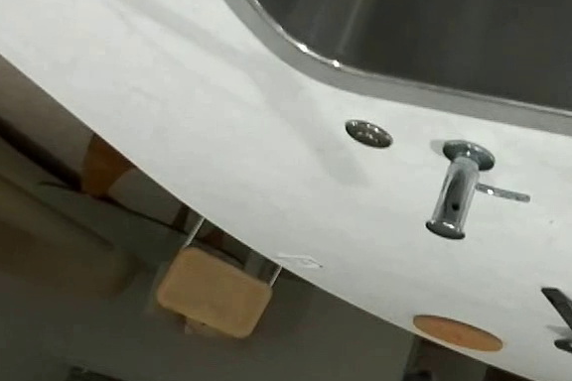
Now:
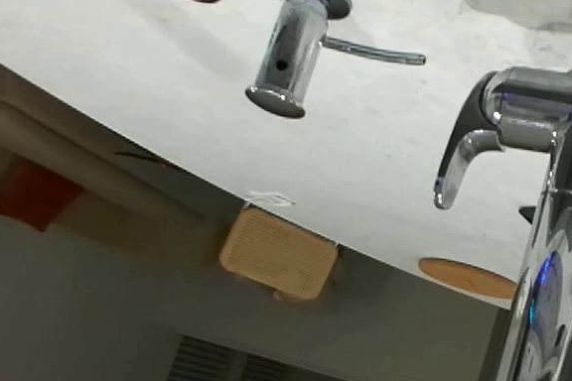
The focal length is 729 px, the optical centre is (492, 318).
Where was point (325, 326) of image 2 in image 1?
[235, 363]
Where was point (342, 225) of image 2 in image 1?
[357, 285]
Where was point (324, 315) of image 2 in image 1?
[234, 349]
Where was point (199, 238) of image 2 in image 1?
[106, 269]
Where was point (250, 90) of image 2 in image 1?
[430, 222]
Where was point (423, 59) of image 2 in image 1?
[528, 198]
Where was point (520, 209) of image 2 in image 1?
[542, 289]
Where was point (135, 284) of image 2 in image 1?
[27, 312]
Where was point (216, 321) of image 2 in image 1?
[118, 354]
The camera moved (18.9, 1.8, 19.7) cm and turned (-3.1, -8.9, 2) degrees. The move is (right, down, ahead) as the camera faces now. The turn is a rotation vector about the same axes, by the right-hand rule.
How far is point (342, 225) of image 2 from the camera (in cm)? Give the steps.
Same point in image 1: (357, 285)
Lens distortion: small
With the camera's turn undone = (357, 285) rotated by (3.1, 8.9, -2) degrees = (470, 249)
Parallax in x = 470 - 342 = 128 px
Pixels from centre = 470 - 492 = -22 px
Depth = (focal length * move right - pixels from centre * move ahead) / parallax = (729 * 18.9 - (-22) * 19.7) / 128 = (13778.1 - (-433.4)) / 128 = 14211.5 / 128 = 111.0 cm
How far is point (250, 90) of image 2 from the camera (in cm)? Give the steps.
Same point in image 1: (430, 222)
Lens distortion: small
With the camera's turn undone = (430, 222) rotated by (3.1, 8.9, -2) degrees = (539, 182)
Parallax in x = 539 - 250 = 289 px
Pixels from centre = 539 - 492 = 47 px
Depth = (focal length * move right - pixels from centre * move ahead) / parallax = (729 * 18.9 - 47 * 19.7) / 289 = (13778.1 - 925.9) / 289 = 12852.2 / 289 = 44.5 cm
